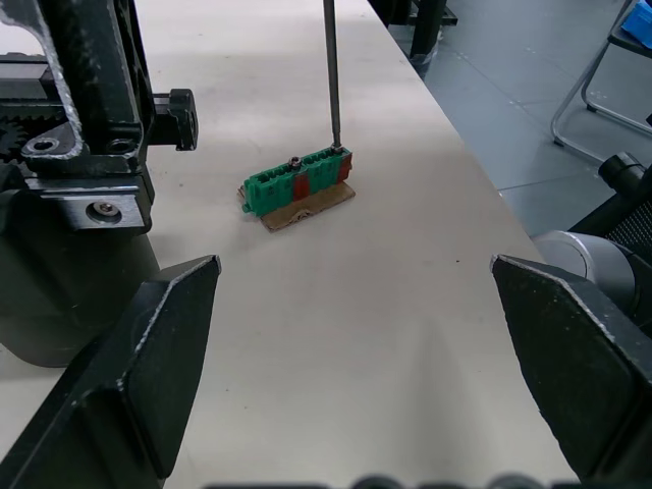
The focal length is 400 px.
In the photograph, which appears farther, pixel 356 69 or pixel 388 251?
pixel 356 69

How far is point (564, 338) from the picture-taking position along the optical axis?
7.3 centimetres

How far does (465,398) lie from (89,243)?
4.13 inches

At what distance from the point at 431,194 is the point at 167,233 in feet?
0.354

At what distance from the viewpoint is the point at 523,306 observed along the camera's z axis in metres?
0.086

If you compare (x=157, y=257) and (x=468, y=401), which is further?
(x=157, y=257)

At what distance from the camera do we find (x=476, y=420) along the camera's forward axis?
110 millimetres

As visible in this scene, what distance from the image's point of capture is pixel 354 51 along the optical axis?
0.258 metres

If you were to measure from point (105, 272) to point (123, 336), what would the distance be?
1.49 inches

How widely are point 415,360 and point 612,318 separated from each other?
0.206ft

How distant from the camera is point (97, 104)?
0.072 meters

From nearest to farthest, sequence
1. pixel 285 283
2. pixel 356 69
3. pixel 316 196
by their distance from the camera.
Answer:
pixel 285 283
pixel 316 196
pixel 356 69

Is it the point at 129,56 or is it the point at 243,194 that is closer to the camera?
the point at 129,56

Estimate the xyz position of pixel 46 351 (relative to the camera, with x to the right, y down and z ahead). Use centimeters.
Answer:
(-7.4, 2.9, 10.5)

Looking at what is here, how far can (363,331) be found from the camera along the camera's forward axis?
0.415 feet

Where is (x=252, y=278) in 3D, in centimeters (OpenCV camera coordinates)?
(-2.5, 1.2, 13.8)

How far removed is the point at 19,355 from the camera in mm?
109

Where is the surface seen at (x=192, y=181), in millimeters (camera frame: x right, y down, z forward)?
(-56, -26, 168)

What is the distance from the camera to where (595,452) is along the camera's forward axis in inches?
2.52

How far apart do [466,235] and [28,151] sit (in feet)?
0.454

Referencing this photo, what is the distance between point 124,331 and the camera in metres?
0.065

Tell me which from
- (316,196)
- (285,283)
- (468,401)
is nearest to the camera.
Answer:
(468,401)

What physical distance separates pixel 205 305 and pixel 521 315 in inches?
2.77
